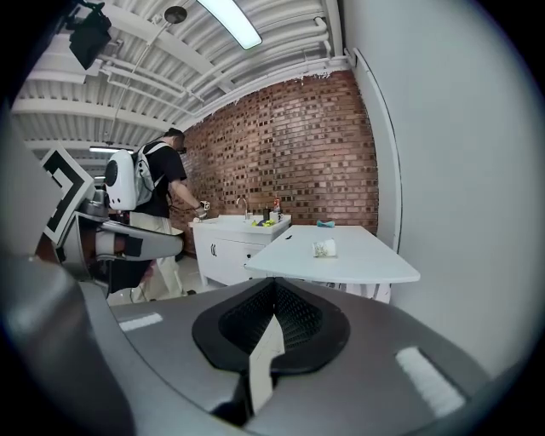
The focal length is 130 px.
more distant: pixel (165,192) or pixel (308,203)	Pixel (308,203)
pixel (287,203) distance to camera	1314 mm
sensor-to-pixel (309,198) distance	1220 mm
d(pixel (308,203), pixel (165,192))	1282 mm
